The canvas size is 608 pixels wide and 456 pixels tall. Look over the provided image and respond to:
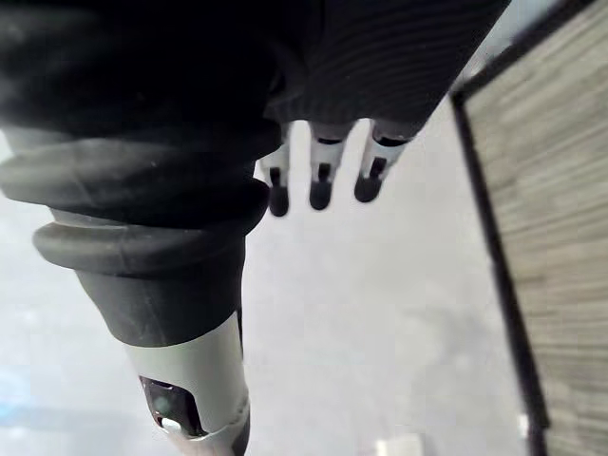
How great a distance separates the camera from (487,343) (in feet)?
2.127

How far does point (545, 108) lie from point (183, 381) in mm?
729

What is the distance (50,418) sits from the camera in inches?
14.02

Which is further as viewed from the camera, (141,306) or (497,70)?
(497,70)

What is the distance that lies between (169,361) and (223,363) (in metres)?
0.016

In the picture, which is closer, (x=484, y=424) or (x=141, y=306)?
(x=141, y=306)

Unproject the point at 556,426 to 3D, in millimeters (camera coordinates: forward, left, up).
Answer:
(511, -477, -340)

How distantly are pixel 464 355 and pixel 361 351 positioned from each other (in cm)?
26.2

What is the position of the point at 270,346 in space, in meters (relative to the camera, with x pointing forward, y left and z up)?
(0.477, 0.044, -0.176)

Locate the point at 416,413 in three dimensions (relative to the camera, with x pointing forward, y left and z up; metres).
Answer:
(0.557, -0.234, -0.338)

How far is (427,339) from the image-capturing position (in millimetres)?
598

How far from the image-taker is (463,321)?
641 mm

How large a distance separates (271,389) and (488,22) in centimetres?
50.3

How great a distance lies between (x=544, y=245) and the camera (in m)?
0.531

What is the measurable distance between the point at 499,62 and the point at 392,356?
65.9cm

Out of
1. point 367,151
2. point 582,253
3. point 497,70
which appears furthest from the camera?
point 497,70

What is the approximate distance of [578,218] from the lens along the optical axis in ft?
1.592

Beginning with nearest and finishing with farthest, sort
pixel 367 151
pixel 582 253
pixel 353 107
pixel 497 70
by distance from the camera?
pixel 353 107, pixel 367 151, pixel 582 253, pixel 497 70

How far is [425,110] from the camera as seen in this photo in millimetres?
87

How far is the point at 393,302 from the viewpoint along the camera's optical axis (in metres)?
0.586

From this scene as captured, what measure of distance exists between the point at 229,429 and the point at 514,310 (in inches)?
26.69

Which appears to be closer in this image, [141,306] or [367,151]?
[141,306]

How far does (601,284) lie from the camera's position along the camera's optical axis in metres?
0.455
